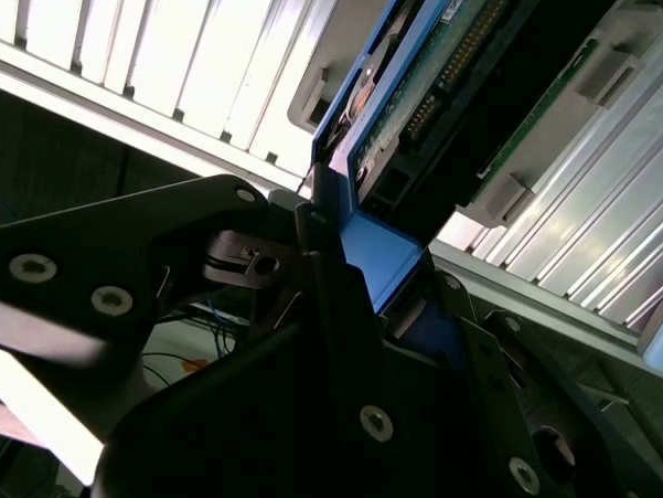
How far is the spot at (266,28) from me, looking through this camera (meters)?
0.307
How far away from the viewer does the spot at (560,442) sit (meters)?
0.096
The spot at (113,29) — depth (meters)?
0.307
Tell me how far into the scene the spot at (650,379) sits, measured from the camera. (in meters)
1.695
